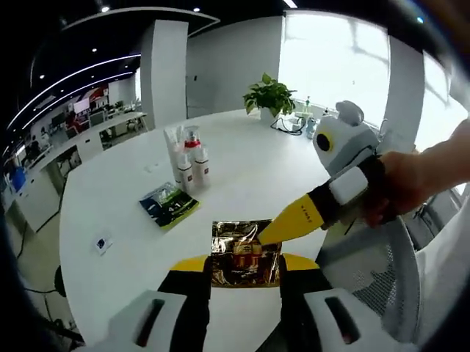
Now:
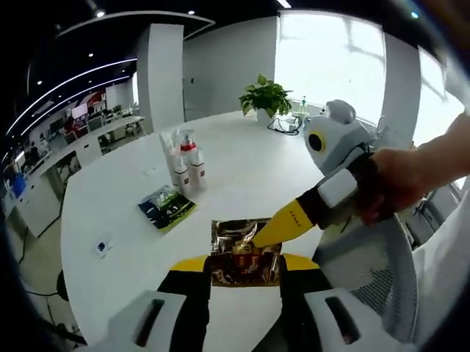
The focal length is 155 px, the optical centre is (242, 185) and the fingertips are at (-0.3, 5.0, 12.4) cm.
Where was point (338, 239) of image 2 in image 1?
[341, 241]
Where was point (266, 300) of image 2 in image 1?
[266, 301]
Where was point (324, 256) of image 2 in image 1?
[328, 257]
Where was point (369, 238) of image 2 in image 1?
[373, 240]
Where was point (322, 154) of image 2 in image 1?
[329, 154]
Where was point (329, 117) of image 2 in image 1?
[338, 118]
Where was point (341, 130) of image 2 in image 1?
[349, 131]
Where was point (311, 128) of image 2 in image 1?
[319, 129]
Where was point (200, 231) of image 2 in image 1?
[201, 230]
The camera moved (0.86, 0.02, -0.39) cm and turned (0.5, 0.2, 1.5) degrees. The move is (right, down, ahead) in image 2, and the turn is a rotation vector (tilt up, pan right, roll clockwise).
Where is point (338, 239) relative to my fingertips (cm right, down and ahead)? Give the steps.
Match in image 1: (341, 241)
Lens distortion: too large to triangulate
Depth by eye ≈ 25.6 cm
Right of the camera ≈ 19.2 cm
Down from the camera ≈ 10.9 cm
From the fingertips = (right, down, depth) − fingertips = (19.2, 10.9, 25.6) − (-0.3, 5.0, 12.4) = (19.5, 5.9, 13.2) cm
Between the fingers? no
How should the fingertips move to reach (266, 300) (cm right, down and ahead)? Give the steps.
Match in image 1: (266, 301)
Lens distortion: too large to triangulate
Depth by eye ≈ 20.6 cm
Right of the camera ≈ 3.9 cm
Down from the camera ≈ 19.3 cm
From the fingertips = (right, down, depth) − fingertips = (3.9, 19.3, 20.6) − (-0.3, 5.0, 12.4) = (4.2, 14.3, 8.2) cm
Between the fingers? no
